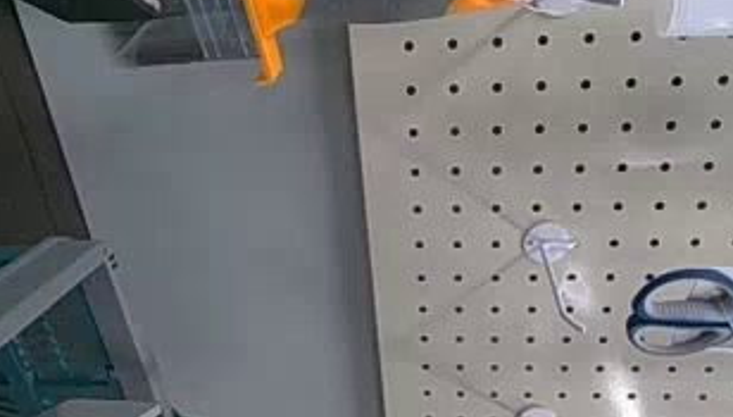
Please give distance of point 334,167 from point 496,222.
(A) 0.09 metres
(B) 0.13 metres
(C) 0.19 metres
(B)
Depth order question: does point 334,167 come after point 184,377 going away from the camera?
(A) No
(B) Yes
(A)
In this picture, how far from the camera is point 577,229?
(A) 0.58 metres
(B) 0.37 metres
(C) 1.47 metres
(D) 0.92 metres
(B)
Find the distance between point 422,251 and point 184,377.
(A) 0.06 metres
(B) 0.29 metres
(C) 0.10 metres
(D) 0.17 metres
(B)
